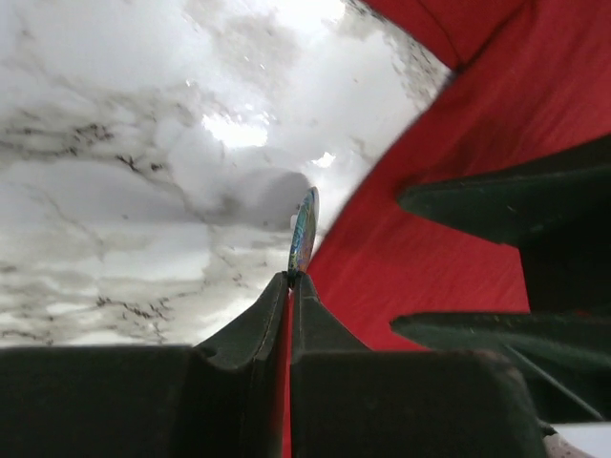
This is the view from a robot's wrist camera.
Quick check: how far is the point at (416, 301) from the brooch seen at (305, 231) in centimetres? A rough figure will do.
=> 17
Compared to the brooch seen at (305, 231), how much farther from the lens is the shirt seen at (535, 86) in centimetres? A rough figure will do.
=> 5
Depth-wise, how much farther is the point at (500, 135) than the point at (133, 75) in centimetres? A rough figure will do.
=> 9
Which sits further from the lens, the point at (416, 301) or the point at (594, 21)?
=> point at (416, 301)
Now find how far the shirt seen at (535, 86) is from the point at (133, 75). Measure in centimetres. A rough figure will do.
=> 19
